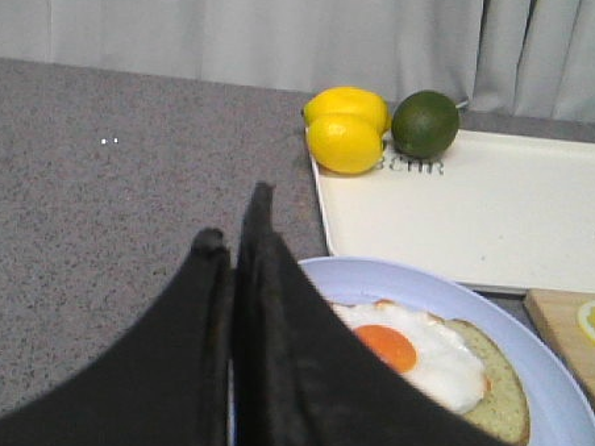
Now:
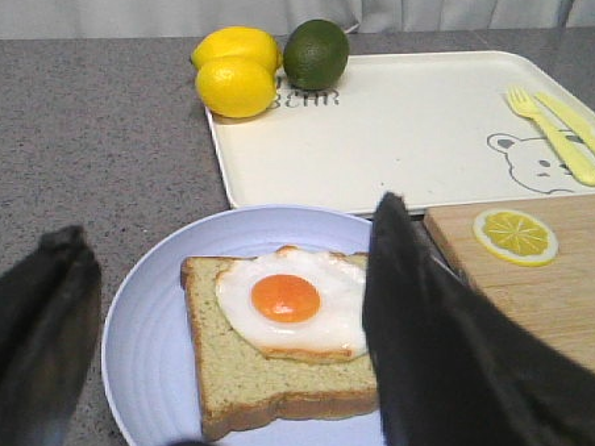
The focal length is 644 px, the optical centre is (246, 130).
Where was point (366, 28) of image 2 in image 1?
[476, 106]
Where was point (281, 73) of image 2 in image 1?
[387, 136]
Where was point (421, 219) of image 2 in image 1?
[522, 298]
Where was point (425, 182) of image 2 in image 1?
[528, 264]
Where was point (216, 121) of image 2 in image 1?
[321, 173]
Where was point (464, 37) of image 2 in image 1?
[576, 129]
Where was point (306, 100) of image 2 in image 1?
[410, 166]
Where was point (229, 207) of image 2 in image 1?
[328, 254]
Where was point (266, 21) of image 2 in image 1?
[376, 86]
